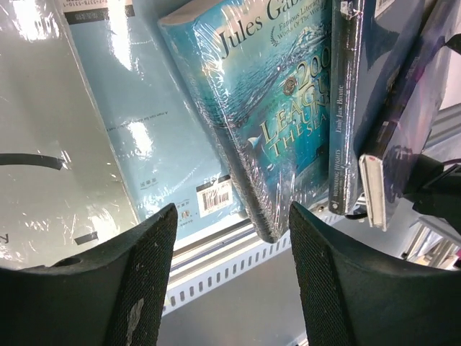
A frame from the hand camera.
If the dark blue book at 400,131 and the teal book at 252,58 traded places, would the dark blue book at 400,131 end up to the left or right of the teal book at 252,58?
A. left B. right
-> A
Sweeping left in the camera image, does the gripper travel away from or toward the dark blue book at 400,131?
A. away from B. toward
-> A
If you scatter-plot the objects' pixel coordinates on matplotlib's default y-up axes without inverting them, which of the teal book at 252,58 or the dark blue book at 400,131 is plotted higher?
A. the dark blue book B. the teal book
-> A
